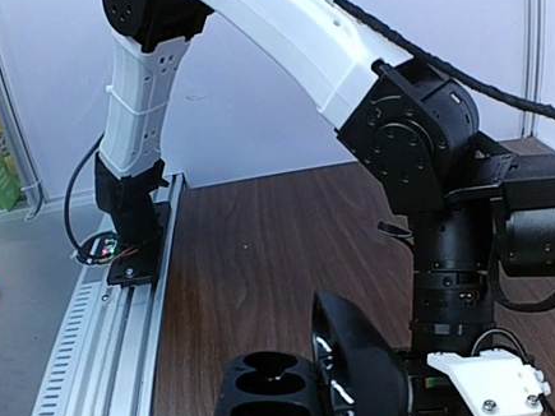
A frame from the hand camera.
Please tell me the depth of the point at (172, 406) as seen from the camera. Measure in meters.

I'd estimate 0.355 m.

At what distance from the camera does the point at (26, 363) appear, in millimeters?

About 407 mm from the camera.

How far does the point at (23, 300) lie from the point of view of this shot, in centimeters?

About 50.9 cm from the camera.

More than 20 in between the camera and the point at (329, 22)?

no

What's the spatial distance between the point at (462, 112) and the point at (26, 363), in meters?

About 0.484 m apart.

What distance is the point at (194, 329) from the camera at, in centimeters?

44.2 cm or so.

